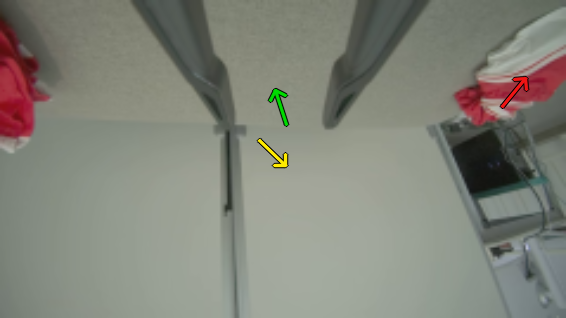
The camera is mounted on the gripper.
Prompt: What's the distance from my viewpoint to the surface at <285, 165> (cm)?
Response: 76.8 centimetres

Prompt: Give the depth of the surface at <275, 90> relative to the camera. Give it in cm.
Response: 33.6 centimetres

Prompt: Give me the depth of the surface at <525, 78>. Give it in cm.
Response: 31.4 centimetres

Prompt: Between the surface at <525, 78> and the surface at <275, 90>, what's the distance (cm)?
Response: 38.1 centimetres

